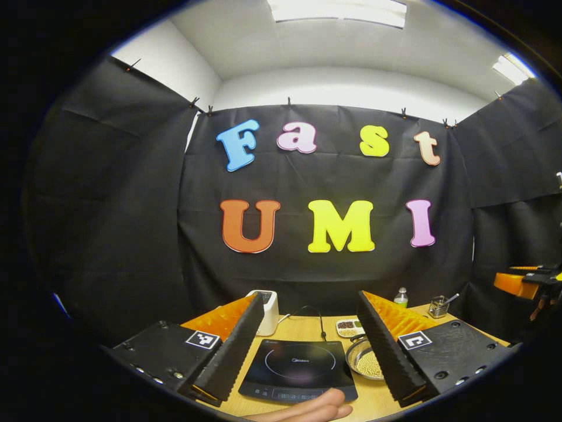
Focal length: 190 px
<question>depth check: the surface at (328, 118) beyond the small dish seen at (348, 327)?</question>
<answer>Yep.</answer>
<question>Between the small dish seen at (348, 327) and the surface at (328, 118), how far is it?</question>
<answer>132.5cm.</answer>
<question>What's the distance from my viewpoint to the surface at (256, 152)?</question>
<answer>105.3cm.</answer>
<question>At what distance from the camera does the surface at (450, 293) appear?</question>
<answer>61.6cm.</answer>
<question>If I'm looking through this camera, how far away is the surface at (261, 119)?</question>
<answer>110.2cm.</answer>
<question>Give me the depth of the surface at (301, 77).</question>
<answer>151.0cm.</answer>
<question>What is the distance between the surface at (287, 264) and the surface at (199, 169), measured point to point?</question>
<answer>79.5cm.</answer>
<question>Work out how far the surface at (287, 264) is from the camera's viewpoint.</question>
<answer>91.3cm.</answer>
